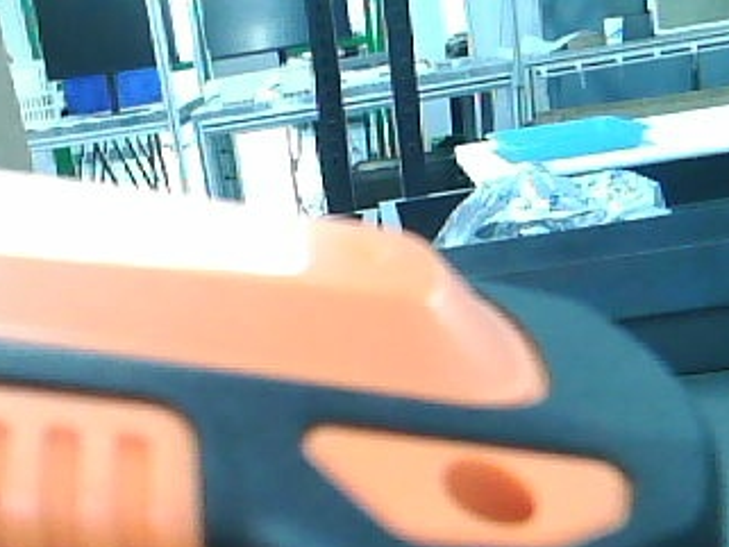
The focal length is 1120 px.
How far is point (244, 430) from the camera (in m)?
0.067
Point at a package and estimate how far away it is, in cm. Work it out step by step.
Location: (523, 203)
Endpoints: (452, 211), (652, 181)
Size in the image = sqrt((652 - 452)^2 + (211 - 181)^2) = 202 px
Real size ≈ 25.9 cm
Depth = focal length * real size / size in the image = 1120 * 25.9 / 202 = 143.6 cm
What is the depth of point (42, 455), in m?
0.064
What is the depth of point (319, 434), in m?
0.067
